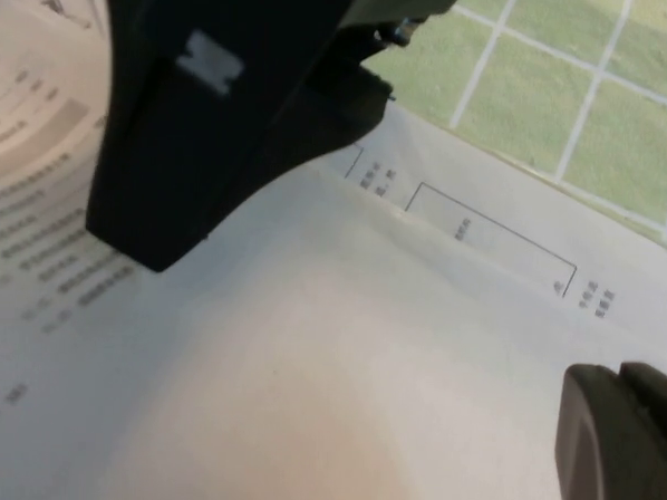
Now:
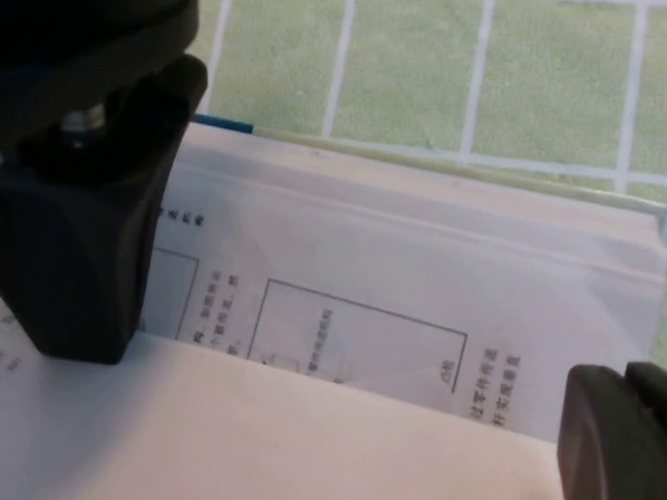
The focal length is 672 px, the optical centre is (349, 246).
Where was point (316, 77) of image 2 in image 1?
[453, 82]
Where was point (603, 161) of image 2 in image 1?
[657, 217]
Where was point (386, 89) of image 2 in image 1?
[507, 111]
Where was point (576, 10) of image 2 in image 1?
[656, 108]
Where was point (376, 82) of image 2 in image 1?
[500, 102]
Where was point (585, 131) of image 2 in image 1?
[647, 192]
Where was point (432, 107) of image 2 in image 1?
[539, 136]
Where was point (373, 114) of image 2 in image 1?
[492, 125]
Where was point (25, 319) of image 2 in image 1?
moved
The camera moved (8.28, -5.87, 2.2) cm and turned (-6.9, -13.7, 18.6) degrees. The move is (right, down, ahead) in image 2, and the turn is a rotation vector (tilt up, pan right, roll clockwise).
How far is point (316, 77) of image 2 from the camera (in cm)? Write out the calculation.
Same point in image 1: (453, 82)
Lens distortion: small
Without the rotation = (453, 82) rotated by (6.9, 13.7, -18.6) degrees = (553, -74)
Disparity in x = 553 - 316 = 237 px
Pixels from centre = 553 - 349 = 204 px
Depth = (focal length * move right - pixels from centre * move ahead) / disparity = (672 * 8.28 - 204 * 2.2) / 237 = (5564.16 - 448.8) / 237 = 5115.36 / 237 = 21.6 cm
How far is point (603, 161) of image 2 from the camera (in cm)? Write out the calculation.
Same point in image 1: (657, 217)
Lens distortion: small
Without the rotation = (657, 217) rotated by (6.9, 13.7, -18.6) degrees = (842, -19)
Disparity in x = 842 - 603 = 239 px
Pixels from centre = 842 - 349 = 493 px
Depth = (focal length * move right - pixels from centre * move ahead) / disparity = (672 * 8.28 - 493 * 2.2) / 239 = (5564.16 - 1084.6) / 239 = 4479.56 / 239 = 18.7 cm
